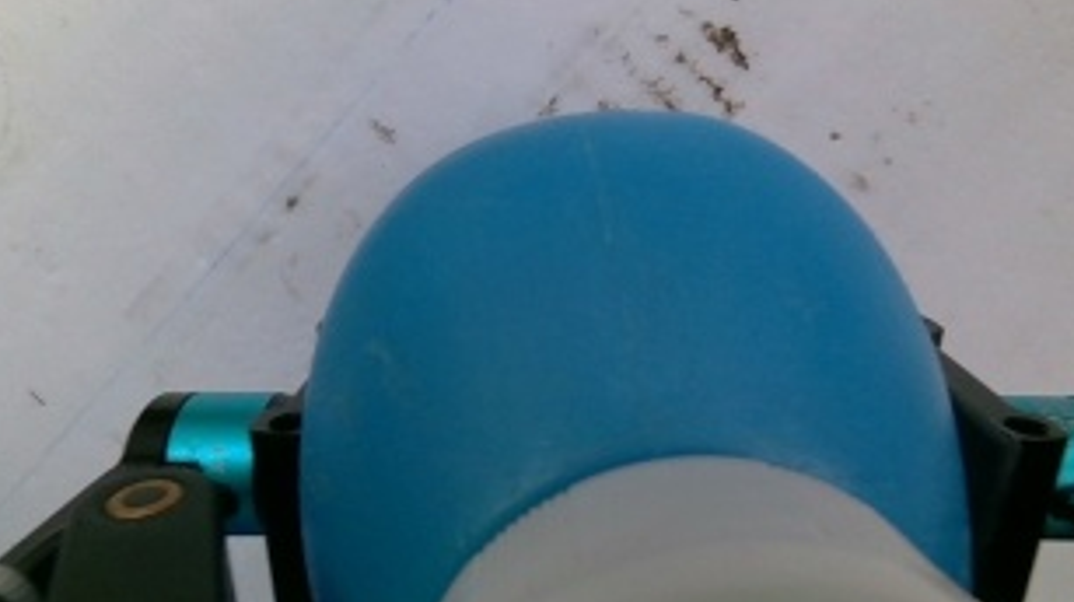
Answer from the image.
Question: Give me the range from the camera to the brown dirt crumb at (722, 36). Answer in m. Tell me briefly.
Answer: Estimated at 0.201 meters.

